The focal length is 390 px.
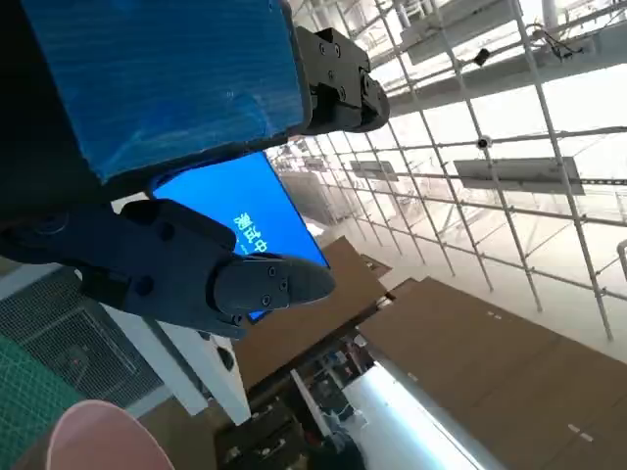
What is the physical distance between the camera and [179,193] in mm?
921

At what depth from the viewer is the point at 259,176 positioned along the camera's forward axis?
1.03 meters

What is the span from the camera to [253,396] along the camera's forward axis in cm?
295.5

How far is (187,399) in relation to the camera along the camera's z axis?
3.480 feet

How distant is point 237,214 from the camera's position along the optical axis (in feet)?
3.31

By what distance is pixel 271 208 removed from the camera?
106.2 centimetres
